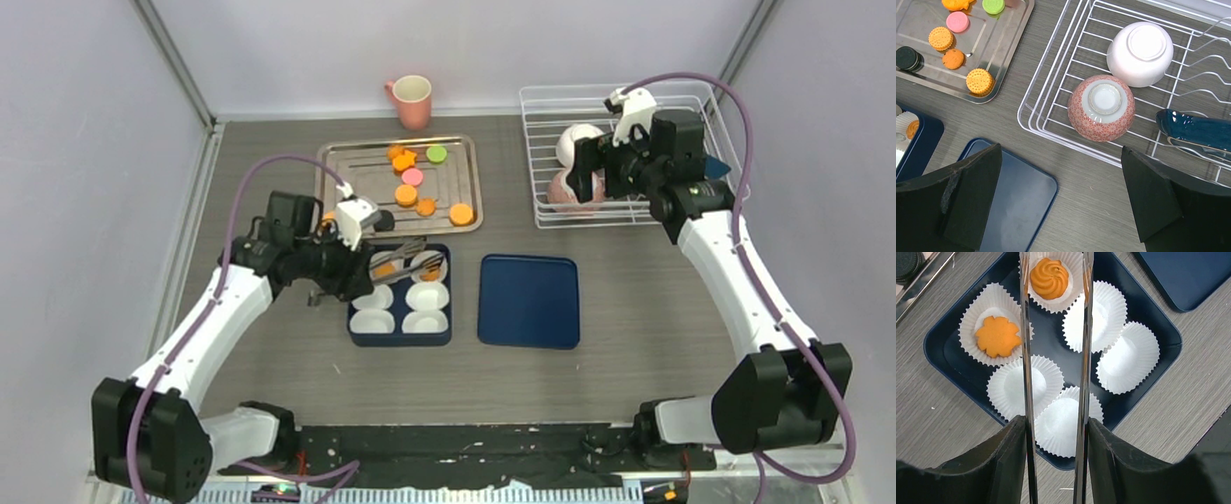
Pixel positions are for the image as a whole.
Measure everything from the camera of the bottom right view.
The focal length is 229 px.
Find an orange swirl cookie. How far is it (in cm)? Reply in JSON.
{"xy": [1049, 278], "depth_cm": 23.7}
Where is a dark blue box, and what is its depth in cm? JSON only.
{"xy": [936, 348], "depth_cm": 21.3}
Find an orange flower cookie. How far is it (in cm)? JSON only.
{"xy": [997, 336], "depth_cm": 23.4}
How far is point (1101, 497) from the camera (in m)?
0.095
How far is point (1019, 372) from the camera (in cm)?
23.4
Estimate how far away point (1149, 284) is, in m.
0.275
